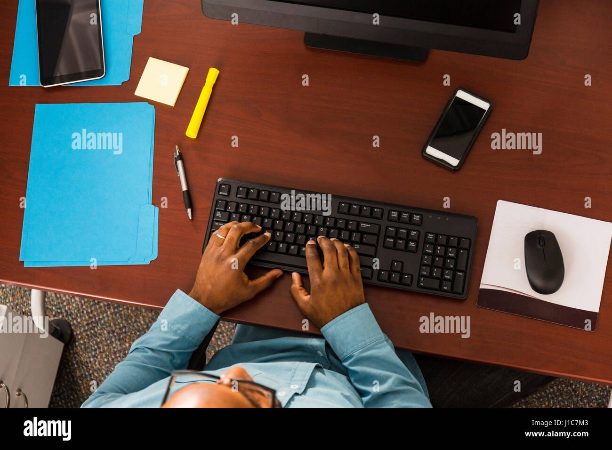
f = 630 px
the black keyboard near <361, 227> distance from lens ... 40.0 inches
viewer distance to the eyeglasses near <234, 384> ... 32.6 inches
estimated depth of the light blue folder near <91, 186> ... 42.3 inches
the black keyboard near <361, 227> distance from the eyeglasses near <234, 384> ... 13.1 inches
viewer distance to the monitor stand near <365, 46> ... 42.3 inches
